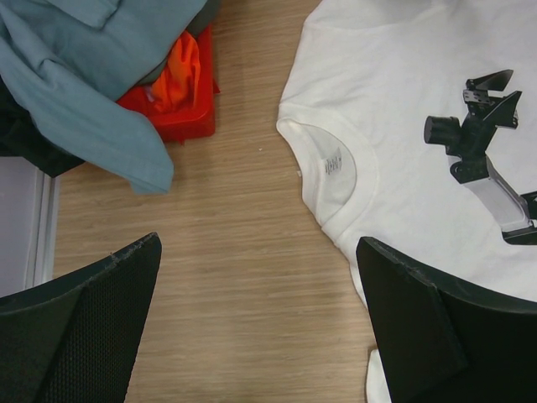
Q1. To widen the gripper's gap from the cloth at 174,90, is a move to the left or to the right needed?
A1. right

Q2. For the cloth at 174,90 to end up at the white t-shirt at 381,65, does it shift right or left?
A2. right

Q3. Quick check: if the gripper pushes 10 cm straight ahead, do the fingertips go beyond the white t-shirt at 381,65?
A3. no

